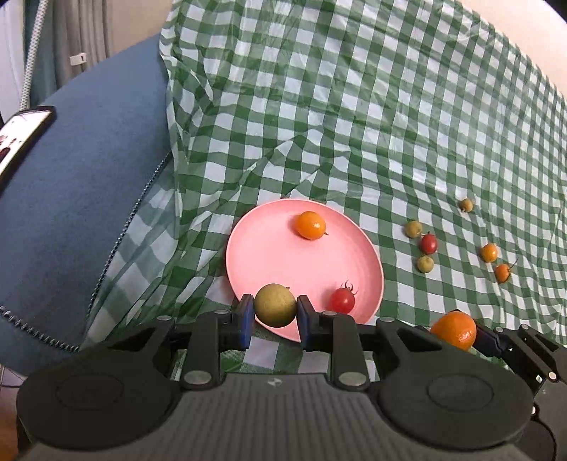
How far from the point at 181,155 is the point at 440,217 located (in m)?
0.475

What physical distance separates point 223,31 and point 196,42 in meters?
0.059

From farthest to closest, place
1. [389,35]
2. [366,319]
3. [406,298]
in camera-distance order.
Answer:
[389,35] → [406,298] → [366,319]

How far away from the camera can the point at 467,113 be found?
476 mm

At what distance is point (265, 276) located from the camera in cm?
30.8

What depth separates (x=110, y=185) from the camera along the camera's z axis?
0.227m

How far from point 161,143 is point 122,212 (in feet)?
0.355

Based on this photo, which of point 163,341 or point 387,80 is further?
point 387,80

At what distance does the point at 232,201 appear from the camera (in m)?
0.368

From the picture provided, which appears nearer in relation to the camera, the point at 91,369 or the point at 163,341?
the point at 91,369

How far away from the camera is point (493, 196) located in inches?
19.20

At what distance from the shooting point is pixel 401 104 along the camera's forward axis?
0.482m

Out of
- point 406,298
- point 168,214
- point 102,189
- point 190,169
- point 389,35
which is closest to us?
point 102,189

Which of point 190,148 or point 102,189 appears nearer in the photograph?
point 102,189

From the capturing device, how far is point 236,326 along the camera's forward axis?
0.317 ft

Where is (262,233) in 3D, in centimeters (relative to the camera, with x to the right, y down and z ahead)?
(-1.9, -0.3, 34.0)

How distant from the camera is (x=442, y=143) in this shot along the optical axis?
500mm

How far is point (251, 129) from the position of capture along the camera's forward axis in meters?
0.454

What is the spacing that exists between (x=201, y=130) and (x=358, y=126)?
320mm

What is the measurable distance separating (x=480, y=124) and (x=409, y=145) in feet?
0.814

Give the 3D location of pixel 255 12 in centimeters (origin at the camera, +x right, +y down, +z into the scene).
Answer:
(-4.3, -45.3, 38.9)

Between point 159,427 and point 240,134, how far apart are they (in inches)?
18.17

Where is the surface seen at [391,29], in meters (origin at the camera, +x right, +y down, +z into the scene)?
(0.253, -0.455, 0.406)
